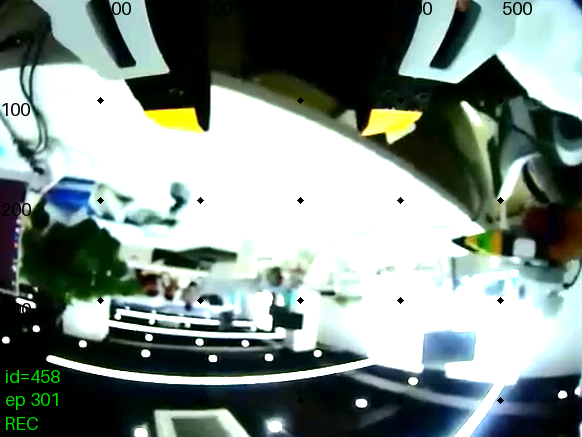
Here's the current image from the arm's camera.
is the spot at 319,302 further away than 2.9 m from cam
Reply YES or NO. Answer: YES
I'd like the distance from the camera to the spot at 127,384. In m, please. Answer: 2.72 m
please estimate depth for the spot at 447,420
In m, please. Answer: 2.24 m
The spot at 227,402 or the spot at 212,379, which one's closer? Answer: The spot at 227,402
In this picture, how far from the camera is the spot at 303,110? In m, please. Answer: 0.25 m
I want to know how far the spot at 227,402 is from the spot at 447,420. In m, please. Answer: 3.64 m
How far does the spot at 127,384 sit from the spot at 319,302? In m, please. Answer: 5.17 m
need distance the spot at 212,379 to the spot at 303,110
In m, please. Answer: 4.62 m
